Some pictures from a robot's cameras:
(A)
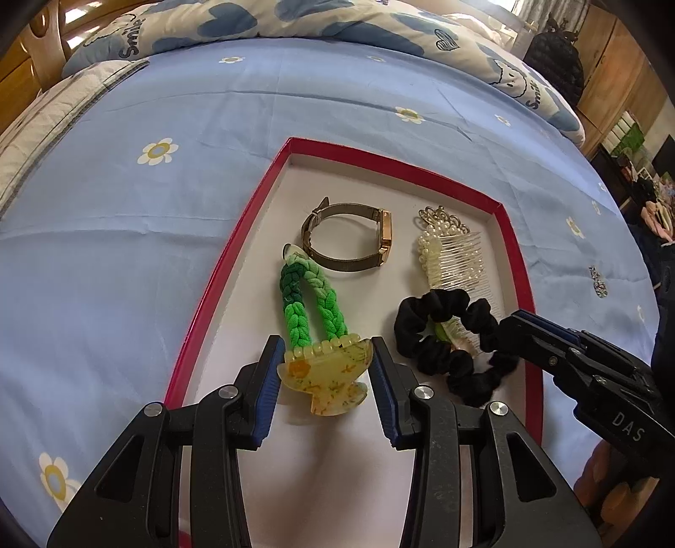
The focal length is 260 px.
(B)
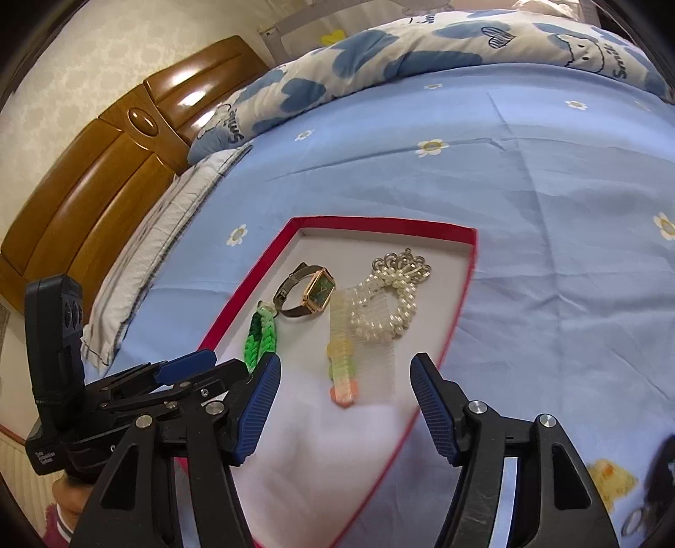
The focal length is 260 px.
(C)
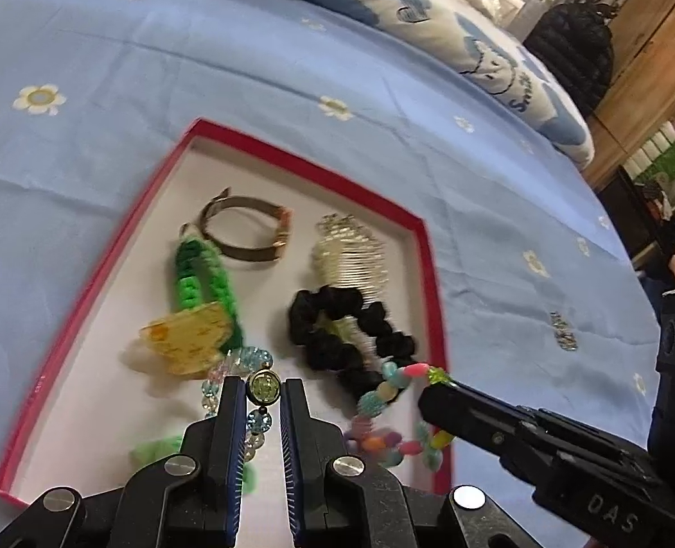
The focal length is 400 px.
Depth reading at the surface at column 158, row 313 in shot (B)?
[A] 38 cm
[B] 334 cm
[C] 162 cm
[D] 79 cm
A
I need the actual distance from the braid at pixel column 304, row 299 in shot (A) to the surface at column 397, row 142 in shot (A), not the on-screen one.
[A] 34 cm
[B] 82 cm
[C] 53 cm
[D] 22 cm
D
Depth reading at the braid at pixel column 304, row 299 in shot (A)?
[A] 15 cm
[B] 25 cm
A
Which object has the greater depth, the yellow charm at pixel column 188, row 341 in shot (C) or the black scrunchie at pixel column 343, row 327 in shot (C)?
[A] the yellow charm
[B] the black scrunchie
B
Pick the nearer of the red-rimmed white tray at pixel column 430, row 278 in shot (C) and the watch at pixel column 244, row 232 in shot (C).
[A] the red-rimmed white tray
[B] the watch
B
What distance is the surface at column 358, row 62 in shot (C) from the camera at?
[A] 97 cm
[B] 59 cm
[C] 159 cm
B
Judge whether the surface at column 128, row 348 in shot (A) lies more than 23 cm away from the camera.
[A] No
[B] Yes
A
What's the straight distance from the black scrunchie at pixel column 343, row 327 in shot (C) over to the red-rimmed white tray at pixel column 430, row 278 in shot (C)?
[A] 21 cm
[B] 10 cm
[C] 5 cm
B
